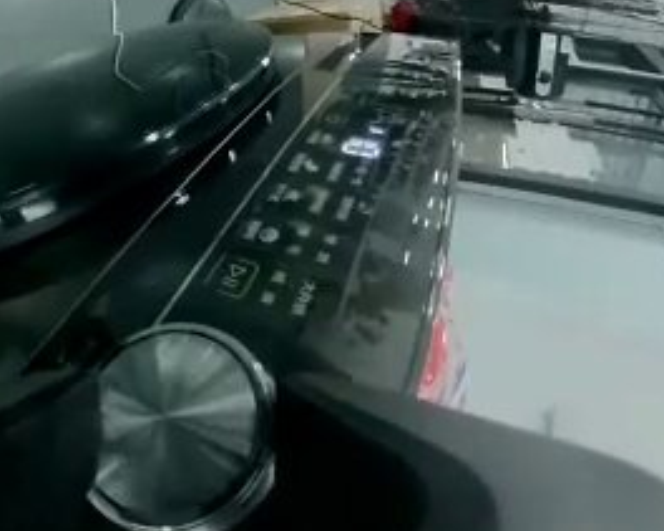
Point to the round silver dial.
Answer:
[184, 431]

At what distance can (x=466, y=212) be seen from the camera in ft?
5.989

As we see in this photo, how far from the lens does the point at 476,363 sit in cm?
98.0

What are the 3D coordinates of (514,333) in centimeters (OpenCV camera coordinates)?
(47.1, 17.9, 102.1)

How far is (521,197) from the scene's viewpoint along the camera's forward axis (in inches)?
73.24

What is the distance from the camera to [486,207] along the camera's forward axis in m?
1.829

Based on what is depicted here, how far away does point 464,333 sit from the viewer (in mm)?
1040

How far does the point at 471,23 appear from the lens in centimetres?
87.5

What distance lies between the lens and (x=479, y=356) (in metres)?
0.993

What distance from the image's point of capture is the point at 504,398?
35.78 inches
